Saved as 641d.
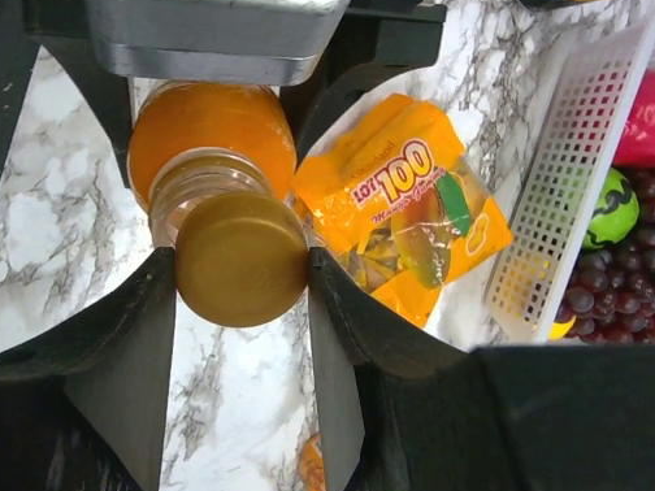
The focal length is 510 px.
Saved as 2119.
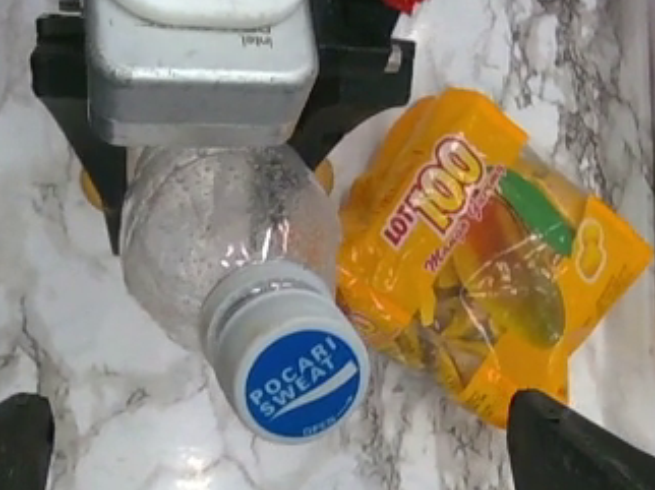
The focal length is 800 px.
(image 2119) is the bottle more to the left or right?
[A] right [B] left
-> [B]
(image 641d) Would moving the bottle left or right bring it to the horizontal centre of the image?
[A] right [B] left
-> [A]
